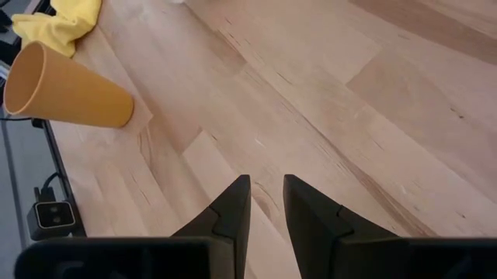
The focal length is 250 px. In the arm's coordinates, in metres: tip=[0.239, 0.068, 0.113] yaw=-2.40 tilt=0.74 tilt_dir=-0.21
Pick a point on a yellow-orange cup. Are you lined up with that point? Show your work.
Yellow-orange cup: at (54, 91)
Where the gripper would land if lowered straight down: (328, 192)
Offset right in the image ≈ -0.258 m
Offset up in the image ≈ 0.105 m
Image right, in the arm's axes = (cos(yaw), sin(yaw)) = (cos(-2.40), sin(-2.40)) = (-0.737, -0.675)
Image up, in the arm's axes = (-sin(yaw), cos(yaw)) = (0.675, -0.737)
Move = offset right × image right + offset up × image up = -0.258 × (-0.737, -0.675) + 0.105 × (0.675, -0.737) = (0.261, 0.097) m
New position = tip + move = (0.239, 0.068) + (0.261, 0.097) = (0.500, 0.165) m
Length of the move = √(0.261² + 0.097²) = 0.278 m
Lined up (within 0.02 m)? 0.278 ≥ 0.02, so no
